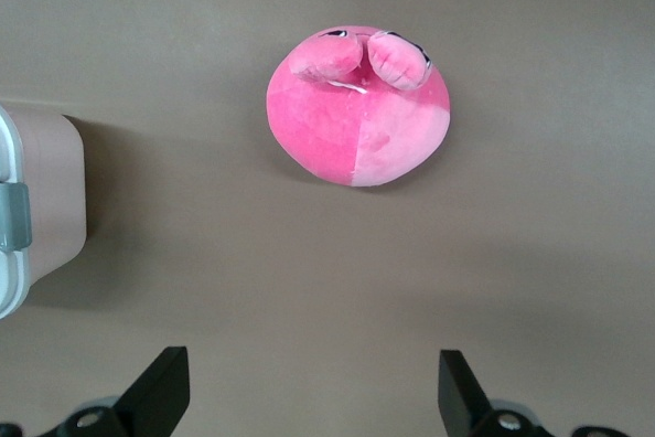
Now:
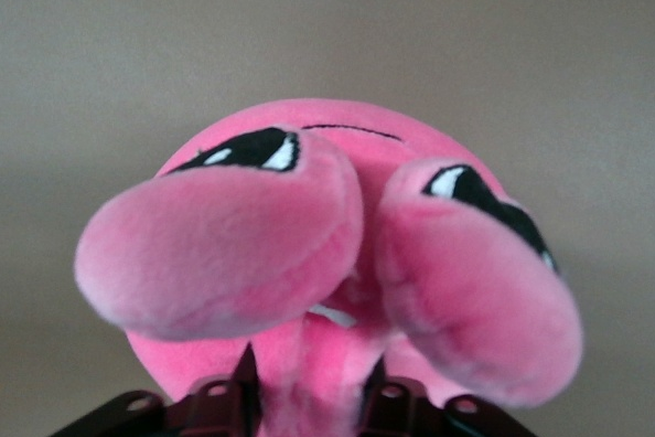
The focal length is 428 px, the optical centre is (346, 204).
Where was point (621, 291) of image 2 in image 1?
[507, 121]
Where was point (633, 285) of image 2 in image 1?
[513, 117]
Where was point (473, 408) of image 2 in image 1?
on the gripper
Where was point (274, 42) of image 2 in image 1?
out of view
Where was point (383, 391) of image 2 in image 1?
on the gripper
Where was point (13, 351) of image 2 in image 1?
[207, 157]
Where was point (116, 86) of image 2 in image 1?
[254, 23]
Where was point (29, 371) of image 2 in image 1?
[214, 167]
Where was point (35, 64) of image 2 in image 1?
[216, 13]
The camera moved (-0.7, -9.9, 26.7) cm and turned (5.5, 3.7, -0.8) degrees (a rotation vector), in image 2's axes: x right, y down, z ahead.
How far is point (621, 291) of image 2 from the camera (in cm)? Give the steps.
In image 1: (507, 121)
Lens distortion: small
With the camera's turn undone = (507, 121) rotated by (-5.5, -3.7, 0.8) degrees = (475, 166)
Parallax in x = 475 - 621 = -146 px
Pixels from centre = 475 - 346 = 129 px
Depth = (focal length * move right - pixels from centre * move ahead) / parallax = (428 * (-0.7) - 129 * 26.7) / (-146) = (-299.6 - 3444.3) / (-146) = -3743.9 / (-146) = 25.6 cm
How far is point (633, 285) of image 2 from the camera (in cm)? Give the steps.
In image 1: (513, 117)
Lens distortion: small
With the camera's turn undone = (513, 117) rotated by (-5.5, -3.7, 0.8) degrees = (481, 163)
Parallax in x = 481 - 633 = -152 px
Pixels from centre = 481 - 346 = 135 px
Depth = (focal length * move right - pixels from centre * move ahead) / parallax = (428 * (-0.7) - 135 * 26.7) / (-152) = (-299.6 - 3604.5) / (-152) = -3904.1 / (-152) = 25.7 cm
